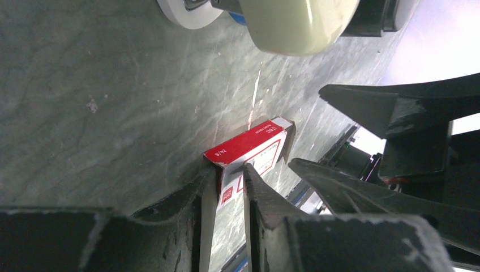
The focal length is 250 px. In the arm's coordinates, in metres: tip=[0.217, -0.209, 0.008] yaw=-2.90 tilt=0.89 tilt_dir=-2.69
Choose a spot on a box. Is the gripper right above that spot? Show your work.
Box: pixel (260, 145)
Where the gripper would land: (229, 166)
Gap right in the image ≈ 0.024 m
Gap up in the image ≈ 0.003 m
Image right, in the arm's axes = (cos(yaw), sin(yaw)) = (cos(-2.90), sin(-2.90)) = (-0.971, -0.239)
Image up, in the arm's axes = (-sin(yaw), cos(yaw)) = (0.239, -0.971)
Move = gap right × image right + gap up × image up = 0.024 × (-0.971, -0.239) + 0.003 × (0.239, -0.971) = (-0.023, -0.009) m
Goal = tip + move = (0.217, -0.209) + (-0.023, -0.009) = (0.194, -0.218) m
Length of the move = √((-0.023)² + (-0.009)²) = 0.025 m
Lined up (within 0.02 m)? 0.025 ≥ 0.02, so no
